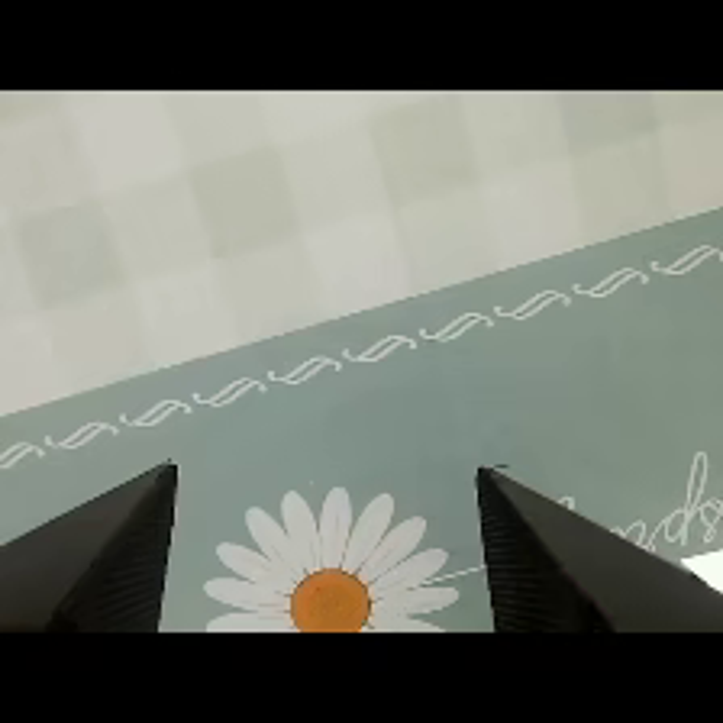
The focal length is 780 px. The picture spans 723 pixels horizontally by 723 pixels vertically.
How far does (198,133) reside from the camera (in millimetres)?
324

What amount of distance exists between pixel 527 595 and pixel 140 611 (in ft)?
0.168

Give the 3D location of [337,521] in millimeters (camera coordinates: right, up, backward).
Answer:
(0, -68, -356)

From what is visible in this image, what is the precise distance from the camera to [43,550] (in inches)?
3.43

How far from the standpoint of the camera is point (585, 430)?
0.352 m

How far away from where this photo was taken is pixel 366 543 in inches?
14.10

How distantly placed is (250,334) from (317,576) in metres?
0.117

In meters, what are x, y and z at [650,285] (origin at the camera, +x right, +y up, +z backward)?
(0.138, 0.039, -0.341)

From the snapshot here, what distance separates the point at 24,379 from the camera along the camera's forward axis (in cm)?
34.2

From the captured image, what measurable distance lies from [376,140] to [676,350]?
163 millimetres

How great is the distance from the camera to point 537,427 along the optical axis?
351 millimetres

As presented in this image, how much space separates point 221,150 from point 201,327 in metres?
0.076

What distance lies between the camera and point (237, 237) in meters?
0.333

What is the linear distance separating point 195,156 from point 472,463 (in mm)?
181

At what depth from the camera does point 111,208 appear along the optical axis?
329 millimetres

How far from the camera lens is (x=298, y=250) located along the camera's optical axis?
33.4 centimetres

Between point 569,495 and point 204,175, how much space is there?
21.7 centimetres

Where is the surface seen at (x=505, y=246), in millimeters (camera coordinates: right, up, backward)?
(73, 55, -336)
